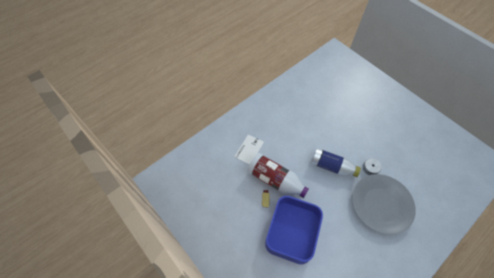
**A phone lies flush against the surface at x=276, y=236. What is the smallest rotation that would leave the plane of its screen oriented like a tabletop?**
0°

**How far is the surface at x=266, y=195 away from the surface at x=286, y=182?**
0.074 meters

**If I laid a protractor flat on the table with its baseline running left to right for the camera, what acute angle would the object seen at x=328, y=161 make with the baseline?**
23°

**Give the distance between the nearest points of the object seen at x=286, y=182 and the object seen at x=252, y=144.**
0.010 meters

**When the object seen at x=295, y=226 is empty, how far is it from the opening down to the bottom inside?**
0.047 meters

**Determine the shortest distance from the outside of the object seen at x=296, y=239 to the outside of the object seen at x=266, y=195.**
0.018 meters

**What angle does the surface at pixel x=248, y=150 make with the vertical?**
90°

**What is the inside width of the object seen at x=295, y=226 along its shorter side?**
0.109 meters

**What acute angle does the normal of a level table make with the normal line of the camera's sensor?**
29°

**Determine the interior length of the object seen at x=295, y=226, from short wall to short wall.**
0.134 meters

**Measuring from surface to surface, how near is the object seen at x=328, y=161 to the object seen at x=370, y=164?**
0.017 meters

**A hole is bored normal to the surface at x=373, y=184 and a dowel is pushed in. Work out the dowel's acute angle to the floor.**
64°

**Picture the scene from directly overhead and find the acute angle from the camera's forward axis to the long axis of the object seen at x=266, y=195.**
3°

